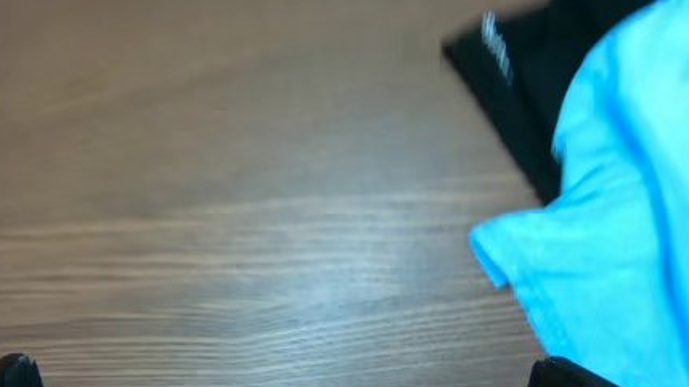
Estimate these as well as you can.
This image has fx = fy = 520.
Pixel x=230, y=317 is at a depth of 13.5 inches.
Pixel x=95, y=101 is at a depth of 15.4 inches.
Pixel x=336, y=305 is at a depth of 13.4 inches.
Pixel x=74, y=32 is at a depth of 16.1 inches.
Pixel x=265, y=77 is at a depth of 15.3 inches.
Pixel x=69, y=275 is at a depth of 13.9 inches.
